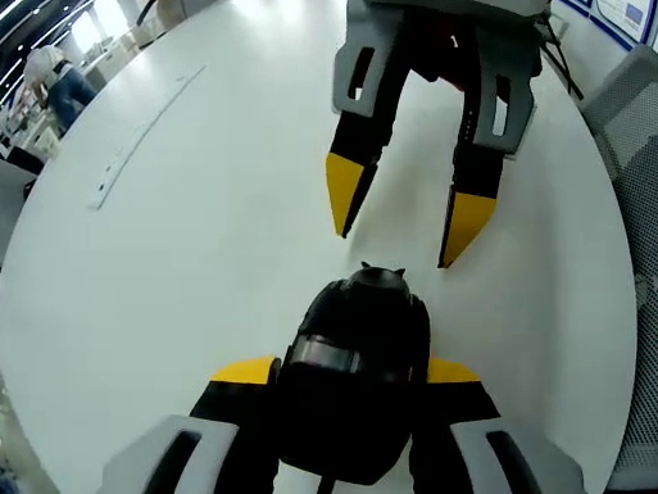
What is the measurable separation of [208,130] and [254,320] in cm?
22.5

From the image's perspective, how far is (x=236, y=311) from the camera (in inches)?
6.92

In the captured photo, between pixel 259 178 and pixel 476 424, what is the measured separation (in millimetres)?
221

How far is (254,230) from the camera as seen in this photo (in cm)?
20.0

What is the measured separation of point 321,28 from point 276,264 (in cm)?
43.0

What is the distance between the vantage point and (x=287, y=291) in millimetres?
176

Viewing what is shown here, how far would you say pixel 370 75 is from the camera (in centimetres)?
11.2

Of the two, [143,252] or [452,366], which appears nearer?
[452,366]

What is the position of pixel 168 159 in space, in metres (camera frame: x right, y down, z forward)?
(-0.188, -0.097, 0.263)

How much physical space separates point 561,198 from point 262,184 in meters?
0.259

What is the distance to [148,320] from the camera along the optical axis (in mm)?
184

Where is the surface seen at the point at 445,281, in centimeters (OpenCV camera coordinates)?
(7.4, 2.3, 16.0)

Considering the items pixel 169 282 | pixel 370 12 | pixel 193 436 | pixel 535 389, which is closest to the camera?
pixel 193 436

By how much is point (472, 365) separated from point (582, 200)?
18.1 centimetres

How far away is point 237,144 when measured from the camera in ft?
0.812

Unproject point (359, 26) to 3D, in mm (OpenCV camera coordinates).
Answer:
(12, -106, 98)

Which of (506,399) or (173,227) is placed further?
(173,227)

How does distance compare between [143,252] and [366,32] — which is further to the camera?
[143,252]

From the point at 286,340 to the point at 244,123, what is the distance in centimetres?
22.3

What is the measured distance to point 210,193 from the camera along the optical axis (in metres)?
0.225

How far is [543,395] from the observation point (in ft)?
0.375

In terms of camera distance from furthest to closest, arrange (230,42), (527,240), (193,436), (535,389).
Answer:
(230,42), (527,240), (535,389), (193,436)

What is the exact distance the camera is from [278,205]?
20.6cm
